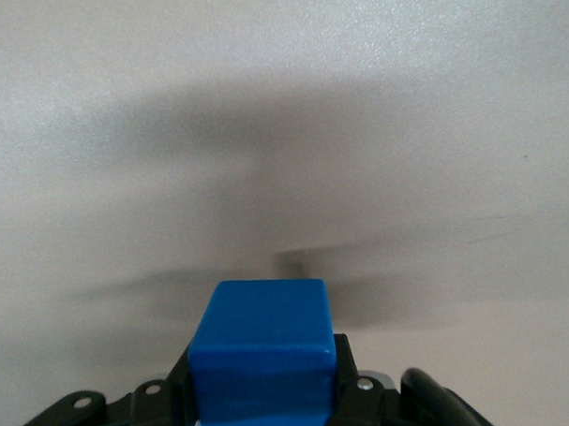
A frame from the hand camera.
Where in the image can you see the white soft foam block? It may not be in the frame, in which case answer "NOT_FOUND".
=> NOT_FOUND
